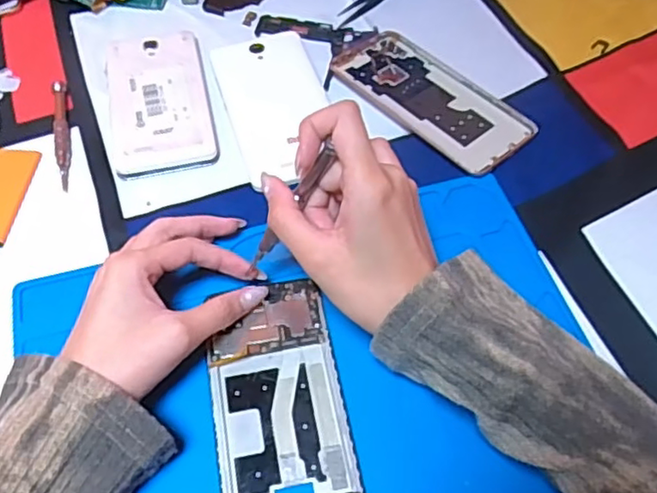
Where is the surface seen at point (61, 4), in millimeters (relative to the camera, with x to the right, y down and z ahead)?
(-233, -211, 555)

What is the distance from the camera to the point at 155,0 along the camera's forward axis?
552mm

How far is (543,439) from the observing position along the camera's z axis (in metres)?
0.299

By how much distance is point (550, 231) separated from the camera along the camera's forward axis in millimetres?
416

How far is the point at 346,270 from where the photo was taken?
1.034 ft

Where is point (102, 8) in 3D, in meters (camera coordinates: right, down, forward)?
(-0.195, -0.206, 0.550)

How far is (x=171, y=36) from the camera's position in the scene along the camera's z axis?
518mm

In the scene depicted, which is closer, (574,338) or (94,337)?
(94,337)

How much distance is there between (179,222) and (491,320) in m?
0.190

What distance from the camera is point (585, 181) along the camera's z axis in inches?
17.37

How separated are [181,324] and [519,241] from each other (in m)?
0.219

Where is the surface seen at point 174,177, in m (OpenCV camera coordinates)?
(-0.108, -0.048, 0.445)

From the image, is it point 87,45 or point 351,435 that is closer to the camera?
point 351,435

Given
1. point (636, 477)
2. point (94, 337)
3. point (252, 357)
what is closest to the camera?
point (636, 477)

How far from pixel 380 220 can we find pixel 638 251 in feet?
0.663

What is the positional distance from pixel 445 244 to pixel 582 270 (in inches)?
3.41

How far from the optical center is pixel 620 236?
0.414m

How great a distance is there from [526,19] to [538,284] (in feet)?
0.855

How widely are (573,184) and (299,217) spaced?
8.55 inches

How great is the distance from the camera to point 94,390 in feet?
0.991

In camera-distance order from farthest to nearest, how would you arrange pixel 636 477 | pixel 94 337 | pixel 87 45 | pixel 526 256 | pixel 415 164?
pixel 87 45 > pixel 415 164 > pixel 526 256 > pixel 94 337 > pixel 636 477

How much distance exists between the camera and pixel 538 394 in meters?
0.298

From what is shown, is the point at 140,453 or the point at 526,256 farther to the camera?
the point at 526,256
